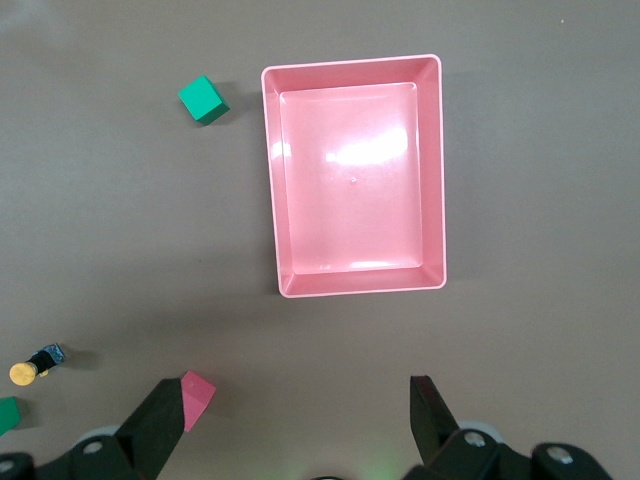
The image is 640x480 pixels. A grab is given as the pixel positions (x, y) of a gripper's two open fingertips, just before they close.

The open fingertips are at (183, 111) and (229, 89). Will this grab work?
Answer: Yes

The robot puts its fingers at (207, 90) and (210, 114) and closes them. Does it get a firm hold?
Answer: No

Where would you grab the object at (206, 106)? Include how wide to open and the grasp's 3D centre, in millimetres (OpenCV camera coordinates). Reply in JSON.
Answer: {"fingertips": [[188, 114], [226, 89]], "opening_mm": 72, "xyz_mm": [-178, -216, 595]}

